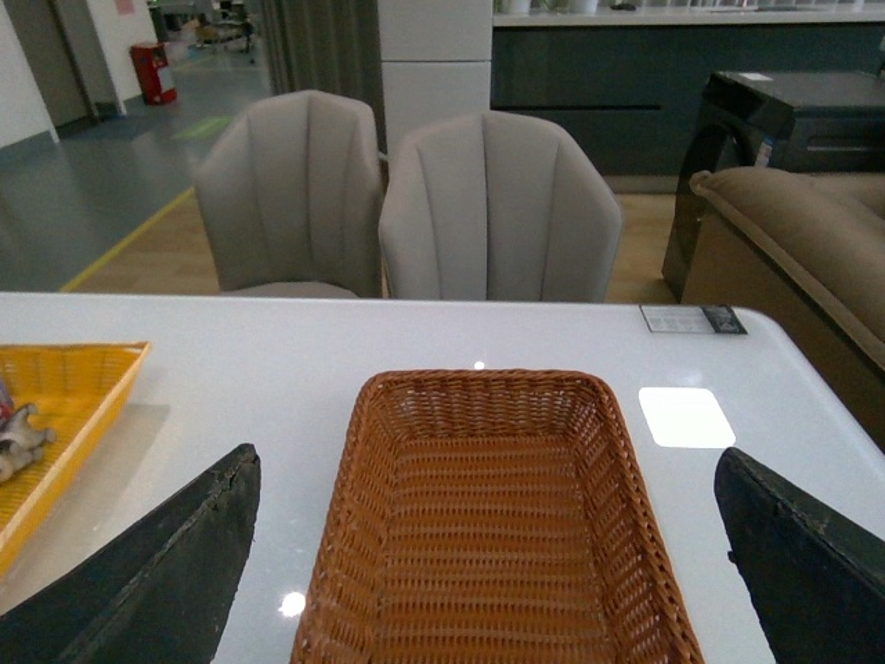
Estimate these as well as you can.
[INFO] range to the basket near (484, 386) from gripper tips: 44.4 centimetres
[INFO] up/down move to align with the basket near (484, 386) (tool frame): down 24.3 centimetres
